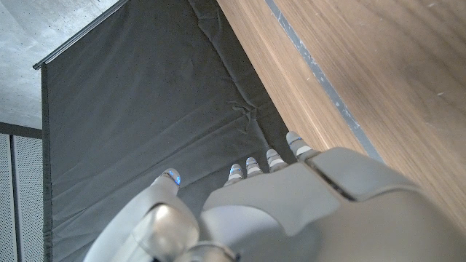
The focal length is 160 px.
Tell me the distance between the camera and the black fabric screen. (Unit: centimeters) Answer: Measured from the camera, the black fabric screen is 60.4 cm away.
